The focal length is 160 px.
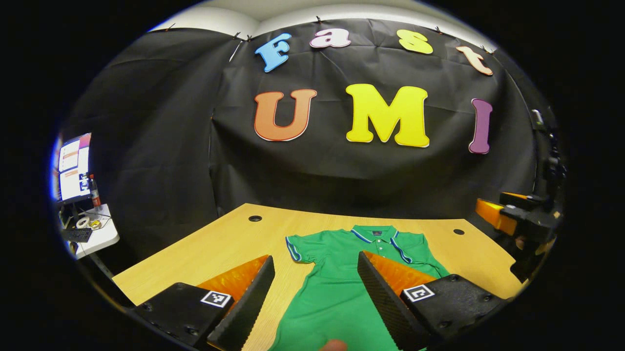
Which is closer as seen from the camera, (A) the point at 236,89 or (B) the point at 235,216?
(B) the point at 235,216

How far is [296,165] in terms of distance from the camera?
662 millimetres

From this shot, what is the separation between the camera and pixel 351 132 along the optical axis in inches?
23.11

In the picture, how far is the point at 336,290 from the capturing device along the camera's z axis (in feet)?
0.75

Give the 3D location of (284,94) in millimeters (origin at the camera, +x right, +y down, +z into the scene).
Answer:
(-129, -442, 627)

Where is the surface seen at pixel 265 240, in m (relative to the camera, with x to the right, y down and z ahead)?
(-0.136, 0.208, 0.407)

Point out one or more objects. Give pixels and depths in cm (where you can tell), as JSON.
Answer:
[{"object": "small white side table", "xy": [95, 234]}, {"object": "monitor", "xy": [73, 168]}, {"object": "wooden table", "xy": [219, 244], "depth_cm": 34.9}, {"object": "green polo shirt", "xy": [332, 292], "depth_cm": 22.3}, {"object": "striped collar", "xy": [376, 235], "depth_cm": 43.1}]

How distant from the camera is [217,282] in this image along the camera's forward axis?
6.6 cm

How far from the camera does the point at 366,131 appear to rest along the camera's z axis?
571 millimetres

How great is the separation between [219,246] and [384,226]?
1.740 feet

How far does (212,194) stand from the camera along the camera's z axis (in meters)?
0.78

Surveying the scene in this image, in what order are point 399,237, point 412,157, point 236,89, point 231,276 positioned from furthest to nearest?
point 236,89 > point 412,157 > point 399,237 > point 231,276

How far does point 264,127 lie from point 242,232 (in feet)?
1.69

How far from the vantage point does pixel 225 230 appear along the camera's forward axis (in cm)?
42.5

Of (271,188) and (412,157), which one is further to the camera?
(271,188)

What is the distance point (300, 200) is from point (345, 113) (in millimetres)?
472

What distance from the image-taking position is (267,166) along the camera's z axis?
0.70 meters

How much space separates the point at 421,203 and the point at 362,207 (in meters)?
0.28
